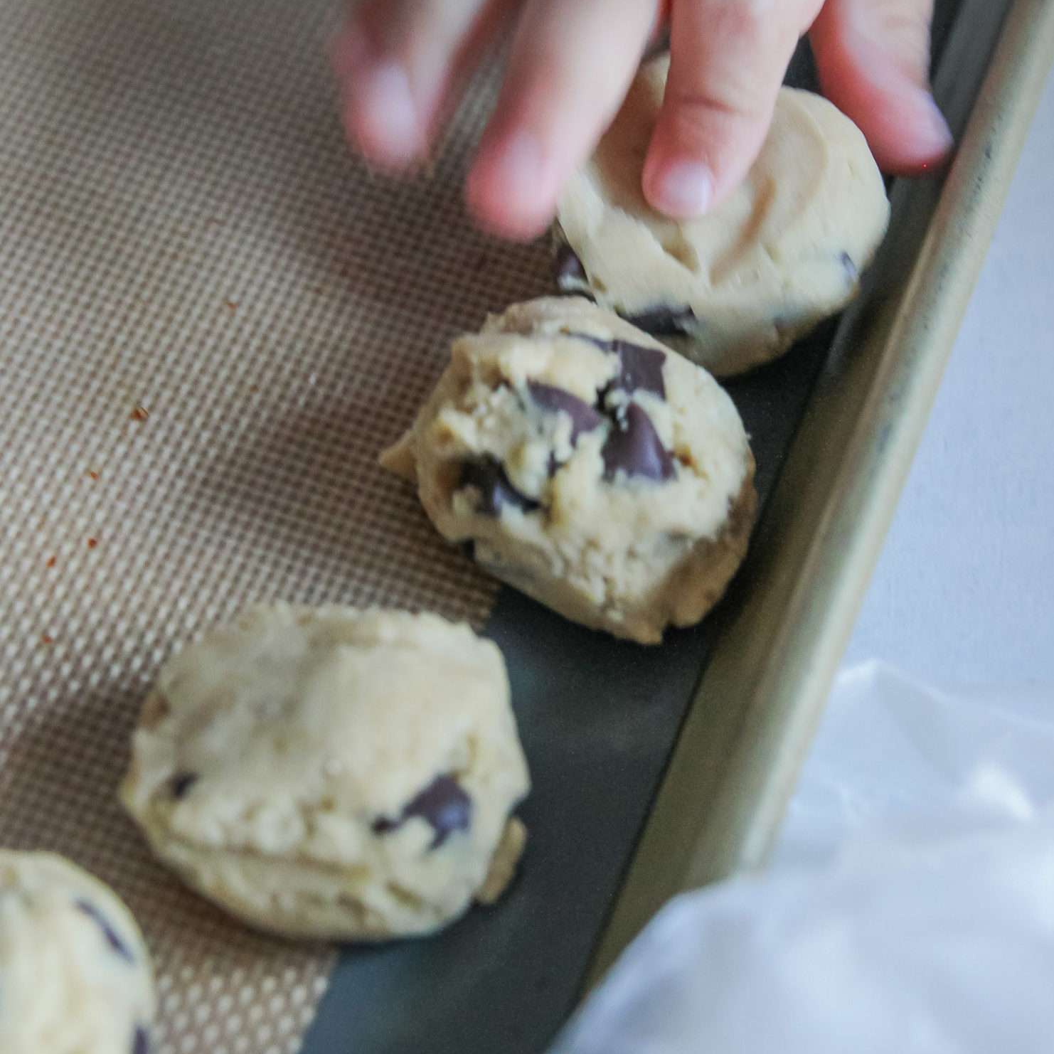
the cookie dough ball at (333,772) measured width: 0.04 meters
